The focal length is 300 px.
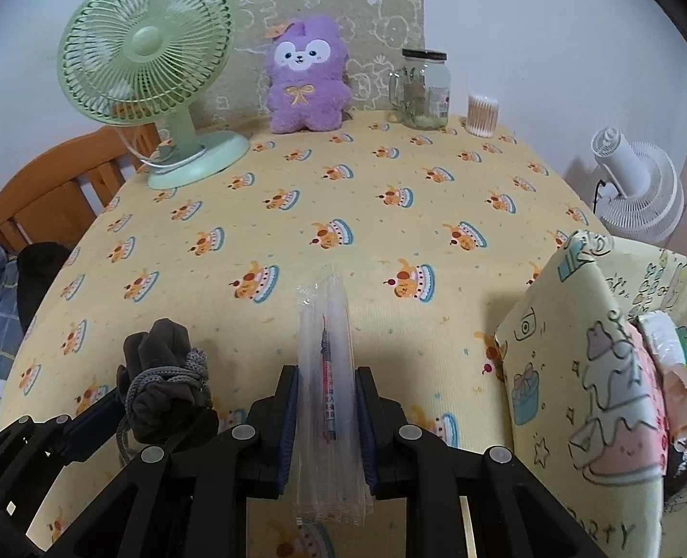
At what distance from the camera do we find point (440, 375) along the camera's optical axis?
0.162m

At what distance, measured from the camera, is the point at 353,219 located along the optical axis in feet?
0.869

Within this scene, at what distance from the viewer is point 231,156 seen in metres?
0.382

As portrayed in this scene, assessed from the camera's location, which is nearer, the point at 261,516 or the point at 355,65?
the point at 261,516

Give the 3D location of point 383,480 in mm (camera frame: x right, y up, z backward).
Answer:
(11, -50, -62)

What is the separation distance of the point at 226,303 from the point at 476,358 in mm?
176

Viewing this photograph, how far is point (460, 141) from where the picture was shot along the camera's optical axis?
40.2cm

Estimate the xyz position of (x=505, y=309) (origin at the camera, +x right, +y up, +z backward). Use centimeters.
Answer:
(11.6, -2.0, -19.0)

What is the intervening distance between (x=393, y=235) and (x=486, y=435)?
0.557 feet

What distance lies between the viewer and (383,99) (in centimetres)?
50.2

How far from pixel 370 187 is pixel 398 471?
280 mm

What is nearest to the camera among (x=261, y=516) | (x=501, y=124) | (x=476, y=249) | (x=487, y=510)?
(x=487, y=510)

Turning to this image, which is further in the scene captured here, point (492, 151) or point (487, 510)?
point (492, 151)

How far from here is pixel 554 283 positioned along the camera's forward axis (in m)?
0.106

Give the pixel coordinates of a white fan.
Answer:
(636,186)

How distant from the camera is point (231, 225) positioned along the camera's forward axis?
0.272 meters

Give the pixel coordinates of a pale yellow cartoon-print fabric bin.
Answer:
[583, 384]

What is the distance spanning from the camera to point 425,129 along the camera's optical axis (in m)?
0.434

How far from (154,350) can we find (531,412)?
17.5 centimetres

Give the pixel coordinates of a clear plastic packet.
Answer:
(325, 355)
